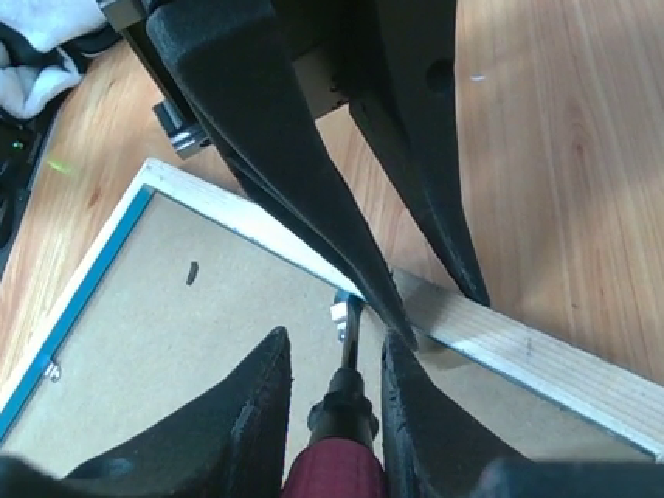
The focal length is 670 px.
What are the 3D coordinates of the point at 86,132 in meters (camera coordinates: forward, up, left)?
(0.548, 0.094, 0.198)

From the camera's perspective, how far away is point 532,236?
212mm

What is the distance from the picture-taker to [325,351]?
0.239m

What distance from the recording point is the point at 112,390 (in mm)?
325

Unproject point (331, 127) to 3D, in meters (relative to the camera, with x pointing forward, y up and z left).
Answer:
(0.314, 0.057, 0.000)

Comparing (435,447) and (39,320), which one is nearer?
(435,447)

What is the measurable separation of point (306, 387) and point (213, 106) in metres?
0.128

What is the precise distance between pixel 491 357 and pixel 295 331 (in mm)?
91

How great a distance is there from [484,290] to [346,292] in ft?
0.193

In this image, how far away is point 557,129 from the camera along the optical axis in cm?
22.5

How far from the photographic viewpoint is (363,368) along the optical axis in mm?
227

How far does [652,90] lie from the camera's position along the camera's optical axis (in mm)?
207

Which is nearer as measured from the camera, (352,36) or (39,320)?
(352,36)

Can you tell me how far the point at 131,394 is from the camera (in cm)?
31.2

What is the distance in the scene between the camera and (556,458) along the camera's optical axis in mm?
172

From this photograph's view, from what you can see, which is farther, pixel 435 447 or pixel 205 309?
pixel 205 309

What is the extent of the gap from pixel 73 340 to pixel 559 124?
0.921 feet

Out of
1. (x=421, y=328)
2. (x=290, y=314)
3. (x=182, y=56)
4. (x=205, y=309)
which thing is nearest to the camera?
(x=182, y=56)

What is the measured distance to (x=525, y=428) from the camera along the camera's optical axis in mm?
175

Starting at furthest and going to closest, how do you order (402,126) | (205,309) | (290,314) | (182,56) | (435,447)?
(205,309) → (290,314) → (402,126) → (182,56) → (435,447)

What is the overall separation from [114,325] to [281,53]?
25.4cm

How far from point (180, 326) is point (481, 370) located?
16.2 centimetres

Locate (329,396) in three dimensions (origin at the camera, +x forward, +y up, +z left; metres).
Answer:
(0.146, -0.032, 0.000)
